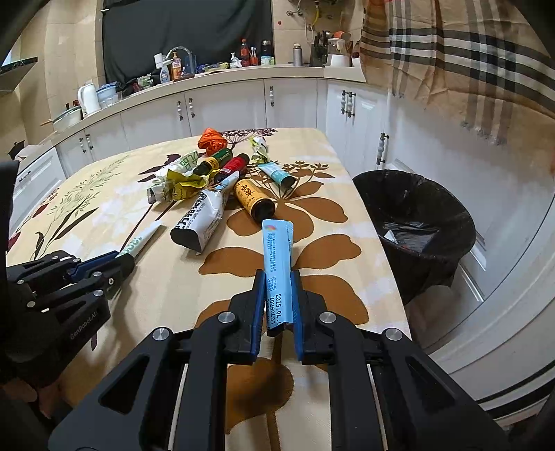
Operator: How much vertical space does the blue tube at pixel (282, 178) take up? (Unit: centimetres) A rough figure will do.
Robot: Its top is 2 centimeters up.
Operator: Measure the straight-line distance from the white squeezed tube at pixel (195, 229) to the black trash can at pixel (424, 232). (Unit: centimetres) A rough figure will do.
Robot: approx 46 centimeters
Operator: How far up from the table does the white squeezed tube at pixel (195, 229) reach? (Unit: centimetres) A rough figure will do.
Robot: Its top is 3 centimeters up.
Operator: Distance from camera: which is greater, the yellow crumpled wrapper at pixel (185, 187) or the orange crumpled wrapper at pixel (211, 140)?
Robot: The farther one is the orange crumpled wrapper.
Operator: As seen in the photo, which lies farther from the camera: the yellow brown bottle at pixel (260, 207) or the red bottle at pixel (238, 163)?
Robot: Farther: the red bottle
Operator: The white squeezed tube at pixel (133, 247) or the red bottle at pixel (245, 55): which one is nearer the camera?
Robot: Pretty sure it's the white squeezed tube.
